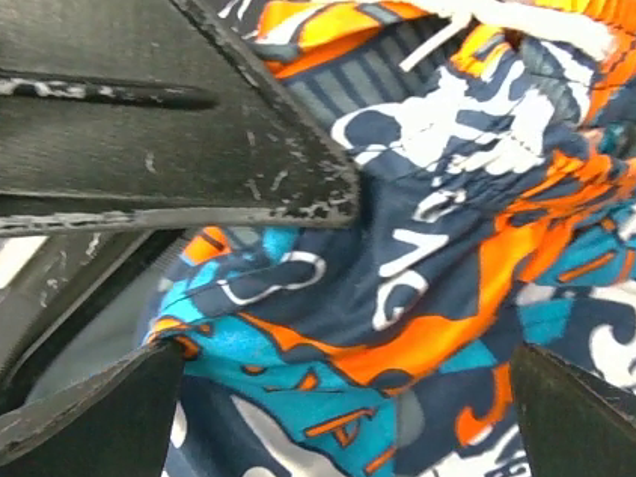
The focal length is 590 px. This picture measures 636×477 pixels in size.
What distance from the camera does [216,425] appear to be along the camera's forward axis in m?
0.142

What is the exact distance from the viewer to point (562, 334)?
16.2 cm

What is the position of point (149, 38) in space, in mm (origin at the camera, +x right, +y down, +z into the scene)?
(-27, -32, 100)

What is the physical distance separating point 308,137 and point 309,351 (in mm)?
48

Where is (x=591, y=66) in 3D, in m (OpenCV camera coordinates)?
(0.053, -0.033, 0.114)

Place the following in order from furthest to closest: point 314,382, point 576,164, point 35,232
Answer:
point 314,382 → point 576,164 → point 35,232

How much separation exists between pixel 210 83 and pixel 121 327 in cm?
24.9

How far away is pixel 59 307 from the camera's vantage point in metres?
0.301

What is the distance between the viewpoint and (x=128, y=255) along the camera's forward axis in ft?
1.001

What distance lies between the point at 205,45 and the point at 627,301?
131mm

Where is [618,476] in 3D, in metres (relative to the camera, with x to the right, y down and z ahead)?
(0.046, 0.037, 0.085)

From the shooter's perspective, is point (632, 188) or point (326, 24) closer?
point (326, 24)

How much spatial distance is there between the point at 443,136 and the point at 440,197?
0.012m

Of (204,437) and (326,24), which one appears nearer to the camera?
(326,24)

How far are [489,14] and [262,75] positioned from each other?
0.045 m

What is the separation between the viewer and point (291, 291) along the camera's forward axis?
125 millimetres

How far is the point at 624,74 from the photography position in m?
0.121

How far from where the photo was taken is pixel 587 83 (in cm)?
11.4

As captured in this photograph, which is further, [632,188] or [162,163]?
[632,188]

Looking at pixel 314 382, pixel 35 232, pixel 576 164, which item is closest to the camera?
pixel 35 232

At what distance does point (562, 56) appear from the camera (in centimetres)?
11.3

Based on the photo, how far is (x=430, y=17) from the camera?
0.115 metres

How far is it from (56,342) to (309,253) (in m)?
0.231
